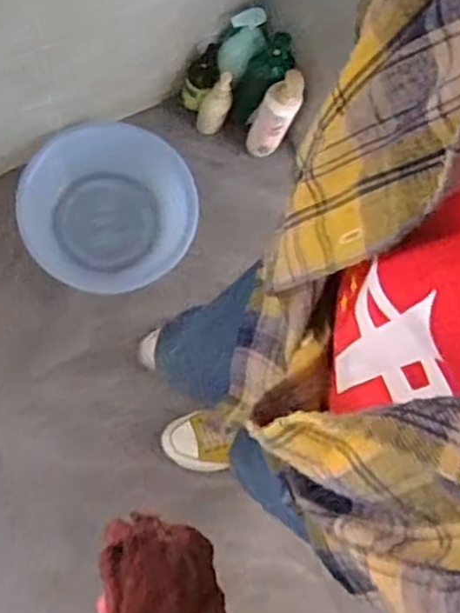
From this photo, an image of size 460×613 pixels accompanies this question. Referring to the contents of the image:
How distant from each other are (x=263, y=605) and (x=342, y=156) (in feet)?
3.836

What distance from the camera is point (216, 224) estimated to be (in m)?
1.435

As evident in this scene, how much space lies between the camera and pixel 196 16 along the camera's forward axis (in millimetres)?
1199

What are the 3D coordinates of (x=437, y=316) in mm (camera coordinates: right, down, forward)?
(67, 1, 249)

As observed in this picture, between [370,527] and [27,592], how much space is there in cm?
109.3

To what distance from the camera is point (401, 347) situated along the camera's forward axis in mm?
283

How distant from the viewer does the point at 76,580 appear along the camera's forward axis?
4.135 ft

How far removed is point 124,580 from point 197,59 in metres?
1.124

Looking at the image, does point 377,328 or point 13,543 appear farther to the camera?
point 13,543

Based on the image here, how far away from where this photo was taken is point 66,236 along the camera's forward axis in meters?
1.333

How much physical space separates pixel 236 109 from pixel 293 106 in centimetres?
13.5

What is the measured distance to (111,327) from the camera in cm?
133.4

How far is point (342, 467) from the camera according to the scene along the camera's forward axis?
28.3 centimetres

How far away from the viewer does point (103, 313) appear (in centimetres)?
133.8

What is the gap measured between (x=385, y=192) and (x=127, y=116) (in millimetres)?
1241

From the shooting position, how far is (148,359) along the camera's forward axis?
1.308 meters

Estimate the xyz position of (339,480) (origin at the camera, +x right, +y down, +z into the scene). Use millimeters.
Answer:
(39, 64, 291)

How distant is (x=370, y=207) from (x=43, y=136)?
1159mm

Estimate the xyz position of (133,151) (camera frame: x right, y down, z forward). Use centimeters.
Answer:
(-19.9, -32.0, 137.3)
